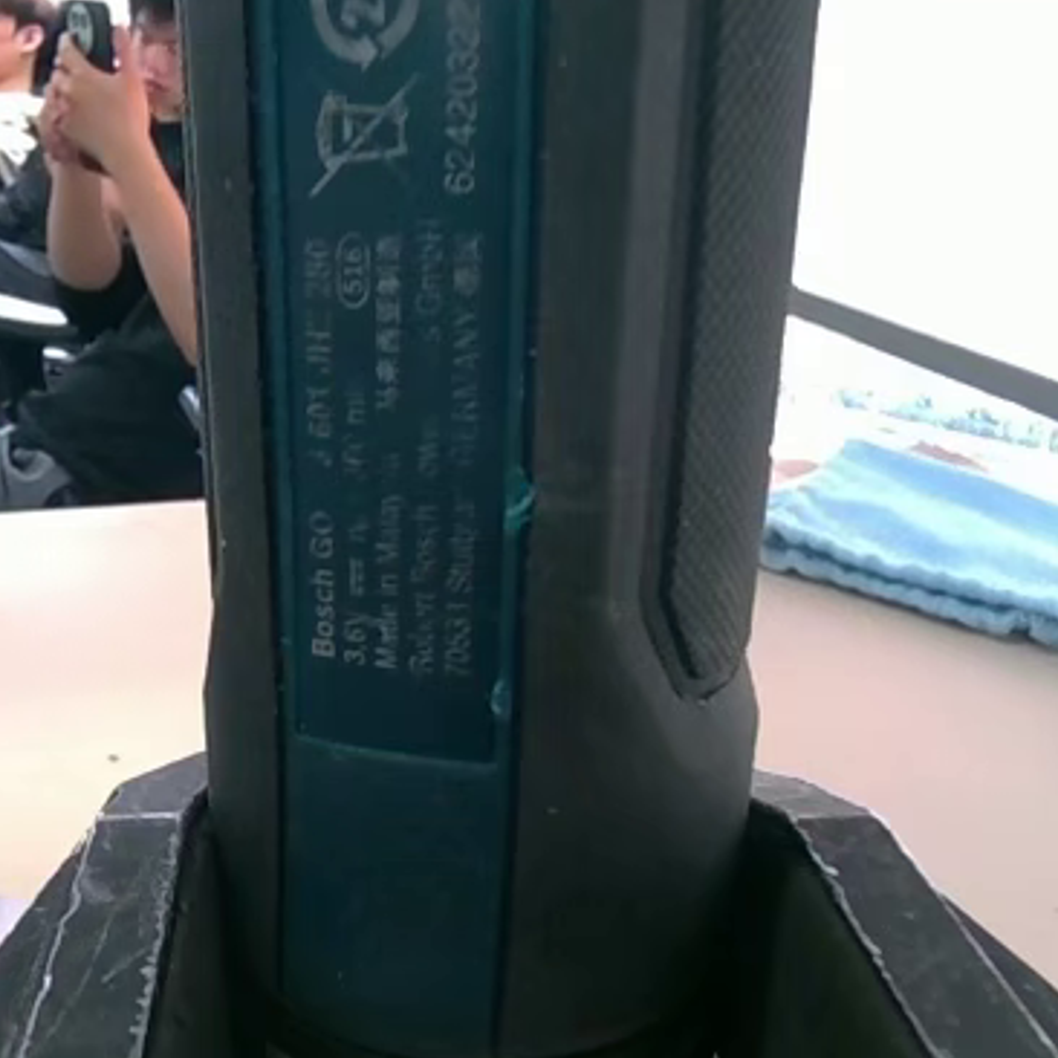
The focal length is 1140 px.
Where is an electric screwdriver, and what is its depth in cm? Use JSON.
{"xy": [492, 203], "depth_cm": 5.7}
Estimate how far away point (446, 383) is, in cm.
6.0
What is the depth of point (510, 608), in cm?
6.2
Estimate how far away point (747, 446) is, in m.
0.063
